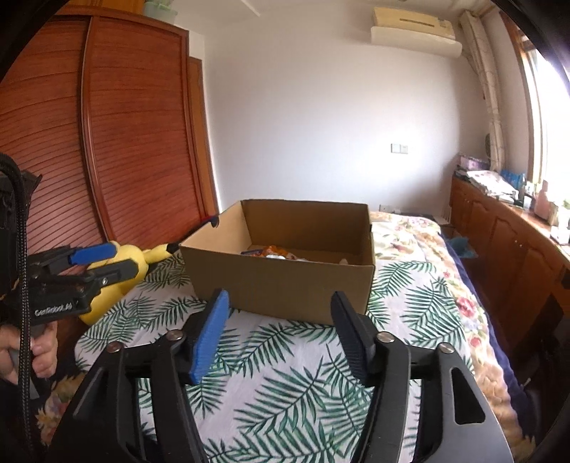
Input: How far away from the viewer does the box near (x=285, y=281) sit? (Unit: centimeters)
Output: 29 centimeters
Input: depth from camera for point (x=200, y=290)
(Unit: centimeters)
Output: 38 centimeters
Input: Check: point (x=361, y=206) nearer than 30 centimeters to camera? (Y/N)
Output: N
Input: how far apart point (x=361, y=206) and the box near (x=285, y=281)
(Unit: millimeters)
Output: 249 millimeters
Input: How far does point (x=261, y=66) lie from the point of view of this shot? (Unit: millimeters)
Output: 1648 millimeters
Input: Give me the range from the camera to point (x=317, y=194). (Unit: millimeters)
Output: 2115 millimeters
